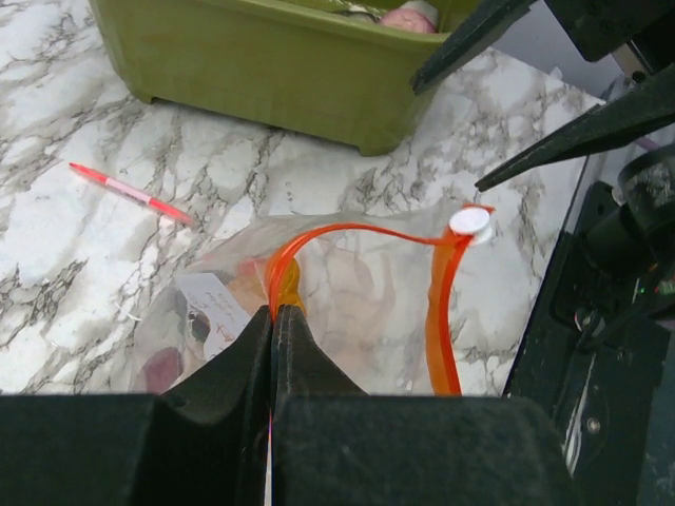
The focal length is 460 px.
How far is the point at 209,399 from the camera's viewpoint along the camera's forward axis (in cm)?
7.3

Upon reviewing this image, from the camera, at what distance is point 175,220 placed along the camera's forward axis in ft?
1.404

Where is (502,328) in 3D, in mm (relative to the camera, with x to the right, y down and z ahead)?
(155, 71, 445)

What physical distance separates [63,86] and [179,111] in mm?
130

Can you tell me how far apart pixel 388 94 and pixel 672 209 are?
0.248 m

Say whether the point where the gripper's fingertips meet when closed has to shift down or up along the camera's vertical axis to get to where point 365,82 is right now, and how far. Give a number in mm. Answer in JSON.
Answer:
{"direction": "up", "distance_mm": 170}

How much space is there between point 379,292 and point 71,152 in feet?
1.108

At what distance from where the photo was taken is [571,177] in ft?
1.837

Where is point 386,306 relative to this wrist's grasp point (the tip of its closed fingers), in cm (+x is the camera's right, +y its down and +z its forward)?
(6.4, 2.9, 28.1)

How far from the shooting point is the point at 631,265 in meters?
0.460

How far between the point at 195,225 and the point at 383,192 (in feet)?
0.651

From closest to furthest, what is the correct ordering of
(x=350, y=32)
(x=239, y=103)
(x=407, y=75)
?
(x=350, y=32) → (x=407, y=75) → (x=239, y=103)

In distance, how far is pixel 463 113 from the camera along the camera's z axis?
22.72 inches

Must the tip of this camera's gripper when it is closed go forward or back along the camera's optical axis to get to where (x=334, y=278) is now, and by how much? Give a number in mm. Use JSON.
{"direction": "forward", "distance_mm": 282}

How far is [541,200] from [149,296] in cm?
43.0

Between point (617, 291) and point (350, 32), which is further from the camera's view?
point (617, 291)

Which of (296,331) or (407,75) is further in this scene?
(407,75)

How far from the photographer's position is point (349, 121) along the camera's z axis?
0.459 metres

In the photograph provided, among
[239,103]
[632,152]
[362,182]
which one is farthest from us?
[632,152]

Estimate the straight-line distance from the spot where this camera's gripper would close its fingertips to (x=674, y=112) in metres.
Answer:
0.152

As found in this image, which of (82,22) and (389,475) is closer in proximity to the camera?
(389,475)

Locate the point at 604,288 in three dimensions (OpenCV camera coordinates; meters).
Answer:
(0.264, 0.035, 0.475)

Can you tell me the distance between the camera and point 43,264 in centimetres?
38.1

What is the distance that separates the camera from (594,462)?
39.6 cm

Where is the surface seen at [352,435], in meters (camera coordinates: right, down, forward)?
(0.001, 0.013, 0.032)

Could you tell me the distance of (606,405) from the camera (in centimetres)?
42.4

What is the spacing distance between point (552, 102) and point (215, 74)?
440 mm
